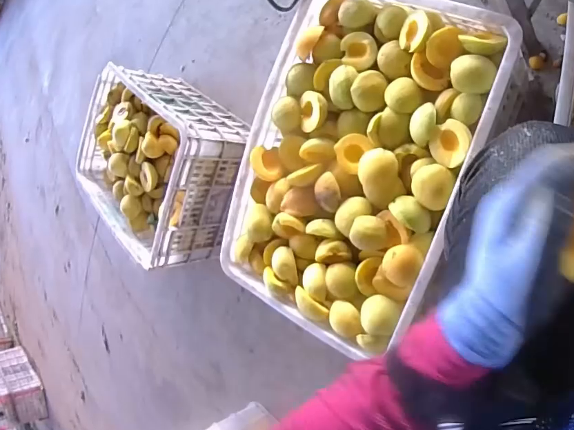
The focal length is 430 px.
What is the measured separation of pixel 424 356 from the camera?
24.2cm

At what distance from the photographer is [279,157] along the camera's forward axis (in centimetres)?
69.3

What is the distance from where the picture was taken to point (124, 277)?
1.527 metres

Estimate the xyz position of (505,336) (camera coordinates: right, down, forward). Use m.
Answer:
(0.120, 0.071, 0.211)

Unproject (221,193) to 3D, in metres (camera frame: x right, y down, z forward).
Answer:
(-0.155, -0.049, 0.985)

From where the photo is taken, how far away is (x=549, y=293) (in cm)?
19.2

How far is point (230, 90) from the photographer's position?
113.5 cm

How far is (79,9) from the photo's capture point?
185.7 cm

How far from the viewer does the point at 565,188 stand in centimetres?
16.8

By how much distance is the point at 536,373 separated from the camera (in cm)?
24.7

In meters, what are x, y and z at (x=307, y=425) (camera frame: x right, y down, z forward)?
(0.005, 0.156, 0.292)

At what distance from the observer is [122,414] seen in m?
1.703
